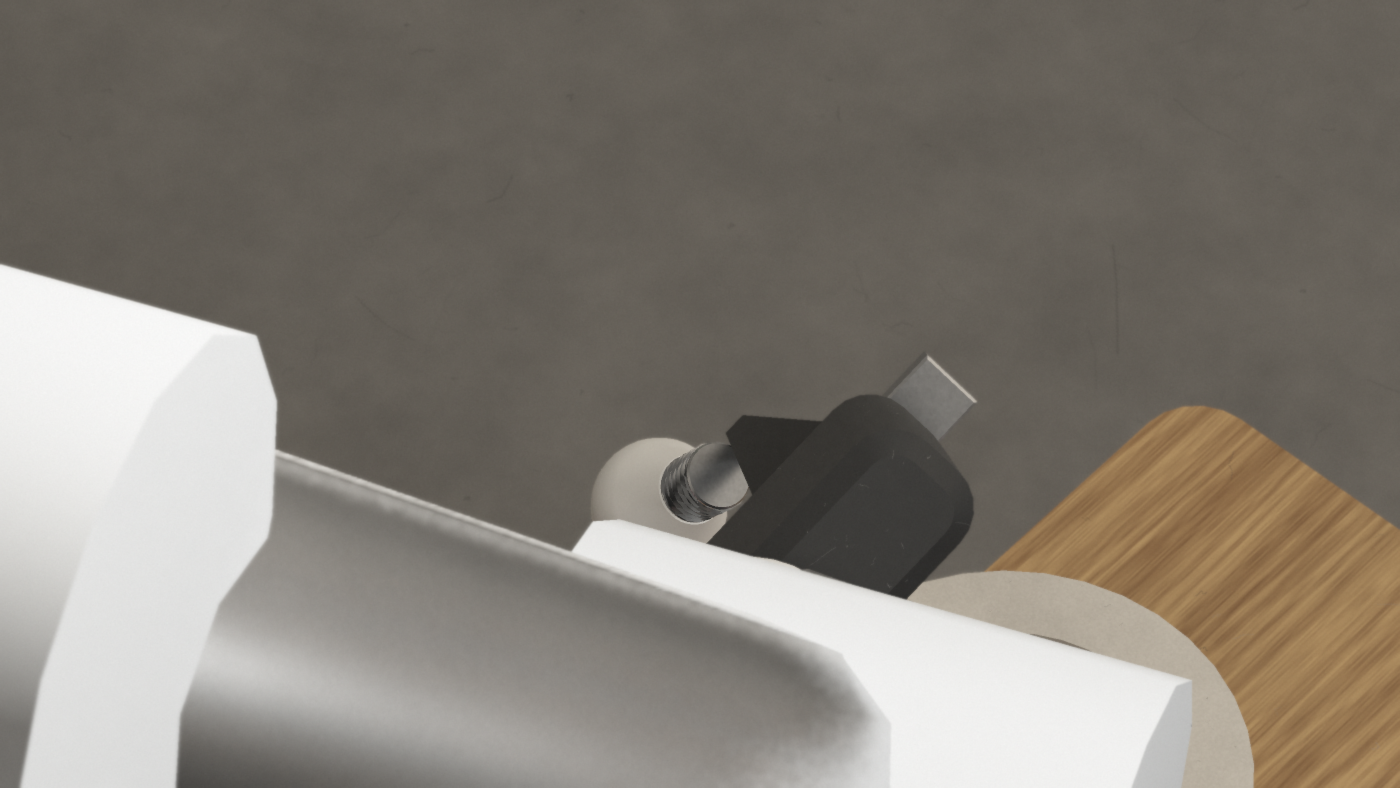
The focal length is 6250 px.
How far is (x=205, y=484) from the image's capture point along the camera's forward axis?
0.734 metres

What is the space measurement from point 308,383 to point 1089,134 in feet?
1.129

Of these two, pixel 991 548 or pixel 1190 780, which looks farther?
pixel 991 548

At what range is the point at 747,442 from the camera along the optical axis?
3.932ft

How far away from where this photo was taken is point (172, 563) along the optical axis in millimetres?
729

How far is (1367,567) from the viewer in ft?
5.073

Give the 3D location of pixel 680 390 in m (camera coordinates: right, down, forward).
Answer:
(-0.008, -0.001, 2.500)

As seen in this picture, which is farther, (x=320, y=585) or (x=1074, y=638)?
(x=1074, y=638)

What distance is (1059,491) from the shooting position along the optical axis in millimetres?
2470

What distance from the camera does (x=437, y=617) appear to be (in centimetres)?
79.3

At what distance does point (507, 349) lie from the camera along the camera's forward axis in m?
2.513

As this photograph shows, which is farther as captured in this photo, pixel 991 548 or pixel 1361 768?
pixel 991 548

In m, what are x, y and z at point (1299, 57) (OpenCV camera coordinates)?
(0.251, -0.141, 2.610)

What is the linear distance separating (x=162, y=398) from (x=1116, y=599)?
2.596 ft

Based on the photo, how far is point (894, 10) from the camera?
2.625 metres

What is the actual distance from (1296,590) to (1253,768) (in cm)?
10.0

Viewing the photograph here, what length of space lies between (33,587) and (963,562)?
5.792 ft
